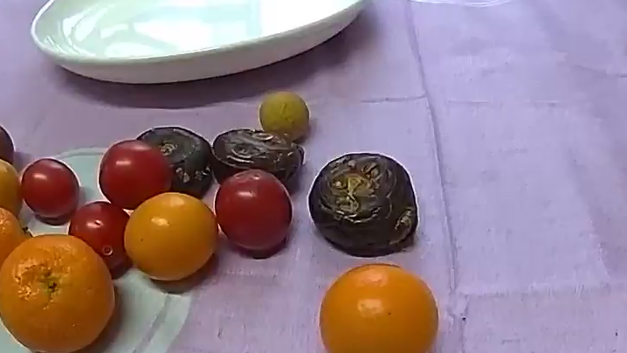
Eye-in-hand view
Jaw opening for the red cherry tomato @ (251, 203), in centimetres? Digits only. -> 3.0
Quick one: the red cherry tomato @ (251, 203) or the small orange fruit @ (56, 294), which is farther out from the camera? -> red cherry tomato
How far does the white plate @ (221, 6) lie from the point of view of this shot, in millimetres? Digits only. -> 395
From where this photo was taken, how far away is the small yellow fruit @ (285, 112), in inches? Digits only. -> 10.3
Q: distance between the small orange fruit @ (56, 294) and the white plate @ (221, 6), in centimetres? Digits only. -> 30.0
